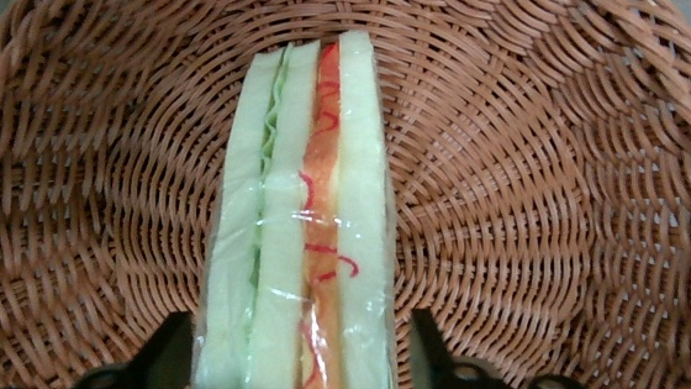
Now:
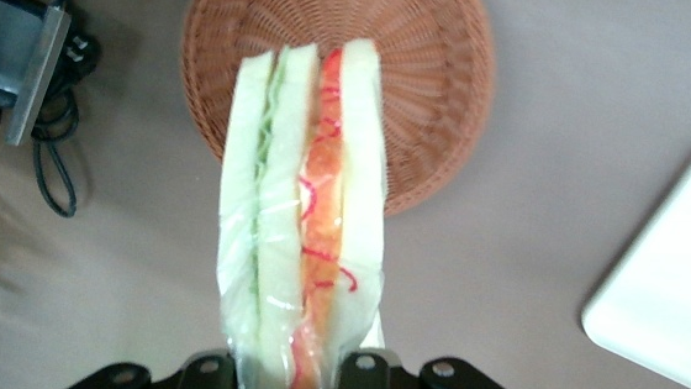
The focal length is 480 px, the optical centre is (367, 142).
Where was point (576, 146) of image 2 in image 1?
out of view
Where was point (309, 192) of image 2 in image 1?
moved
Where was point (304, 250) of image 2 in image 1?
moved
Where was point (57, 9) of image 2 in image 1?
out of view
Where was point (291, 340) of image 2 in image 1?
moved
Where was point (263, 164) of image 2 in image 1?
moved
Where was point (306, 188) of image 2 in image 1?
moved
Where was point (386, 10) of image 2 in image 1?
[481, 145]
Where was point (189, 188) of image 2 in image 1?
out of view
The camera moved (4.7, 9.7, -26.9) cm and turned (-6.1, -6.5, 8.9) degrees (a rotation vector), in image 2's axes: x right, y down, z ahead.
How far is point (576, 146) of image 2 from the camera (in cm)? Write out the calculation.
Same point in image 1: out of view, so can't triangulate
Depth by eye ≈ 48.5 cm
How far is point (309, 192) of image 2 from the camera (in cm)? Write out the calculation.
Same point in image 1: it moved, so can't triangulate
Depth by eye ≈ 13.3 cm
